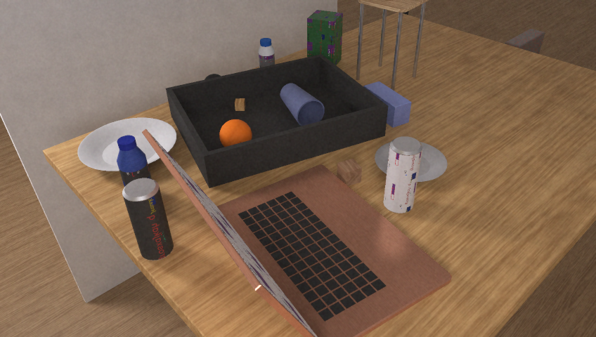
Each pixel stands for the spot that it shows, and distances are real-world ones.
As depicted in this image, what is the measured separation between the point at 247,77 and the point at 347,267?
0.59 m

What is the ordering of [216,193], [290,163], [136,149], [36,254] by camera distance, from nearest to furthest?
1. [136,149]
2. [216,193]
3. [290,163]
4. [36,254]

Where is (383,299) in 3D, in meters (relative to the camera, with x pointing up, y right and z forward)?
(-0.188, 0.123, 0.692)

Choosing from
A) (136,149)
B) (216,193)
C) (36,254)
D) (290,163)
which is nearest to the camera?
(136,149)

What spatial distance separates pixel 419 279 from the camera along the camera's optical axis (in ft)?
2.36

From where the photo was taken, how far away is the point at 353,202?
0.86 m

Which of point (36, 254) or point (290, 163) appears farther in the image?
point (36, 254)

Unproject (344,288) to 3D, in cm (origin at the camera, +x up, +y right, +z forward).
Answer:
(-17.7, 6.9, 70.8)

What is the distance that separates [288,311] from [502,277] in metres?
0.38

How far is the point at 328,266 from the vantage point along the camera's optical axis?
0.74 meters

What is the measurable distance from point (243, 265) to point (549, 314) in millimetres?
1500

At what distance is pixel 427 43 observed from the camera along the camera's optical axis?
1455 millimetres

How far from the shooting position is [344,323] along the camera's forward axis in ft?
2.17

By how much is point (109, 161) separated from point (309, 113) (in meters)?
0.45

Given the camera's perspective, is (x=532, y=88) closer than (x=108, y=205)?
No

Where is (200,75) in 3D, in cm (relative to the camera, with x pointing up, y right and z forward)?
(31.0, -32.4, 160.3)

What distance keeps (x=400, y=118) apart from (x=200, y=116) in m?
0.46

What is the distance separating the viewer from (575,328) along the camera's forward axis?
157.7cm

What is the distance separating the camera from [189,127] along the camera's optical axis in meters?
0.96

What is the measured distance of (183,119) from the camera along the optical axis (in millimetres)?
983

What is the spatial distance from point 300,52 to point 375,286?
0.89 m

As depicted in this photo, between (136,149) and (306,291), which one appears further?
(136,149)

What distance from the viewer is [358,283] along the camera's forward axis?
0.71 metres
